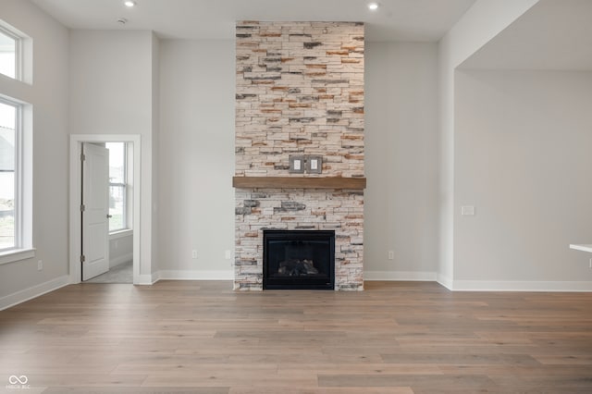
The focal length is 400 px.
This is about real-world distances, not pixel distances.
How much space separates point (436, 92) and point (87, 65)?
16.2 feet

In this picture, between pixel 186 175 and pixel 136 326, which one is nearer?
pixel 136 326

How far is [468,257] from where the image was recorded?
17.3 feet

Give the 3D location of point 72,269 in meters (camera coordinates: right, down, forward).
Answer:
(-3.09, 1.00, 5.57)

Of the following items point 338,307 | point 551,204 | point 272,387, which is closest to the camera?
point 272,387

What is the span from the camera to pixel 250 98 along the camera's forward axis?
5273 mm

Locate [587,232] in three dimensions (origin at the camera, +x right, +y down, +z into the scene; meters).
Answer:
(3.81, 0.47, 5.27)

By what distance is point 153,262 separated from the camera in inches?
221

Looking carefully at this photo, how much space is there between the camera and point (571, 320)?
401cm

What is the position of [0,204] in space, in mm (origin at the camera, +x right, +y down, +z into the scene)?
(-3269, 87, 4461)

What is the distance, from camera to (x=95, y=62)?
5.57 meters

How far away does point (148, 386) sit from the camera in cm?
257

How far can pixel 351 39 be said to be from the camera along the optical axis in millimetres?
5285

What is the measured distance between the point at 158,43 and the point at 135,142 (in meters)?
1.53

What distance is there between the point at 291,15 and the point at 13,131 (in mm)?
3578

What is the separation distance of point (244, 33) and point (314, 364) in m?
4.18

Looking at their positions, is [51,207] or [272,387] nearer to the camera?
[272,387]

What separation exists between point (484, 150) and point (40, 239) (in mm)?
5719

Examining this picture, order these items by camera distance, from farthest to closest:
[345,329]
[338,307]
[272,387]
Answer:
1. [338,307]
2. [345,329]
3. [272,387]

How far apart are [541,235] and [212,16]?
5.10 metres

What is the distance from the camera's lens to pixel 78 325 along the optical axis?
12.4 ft

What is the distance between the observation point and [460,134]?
528 cm
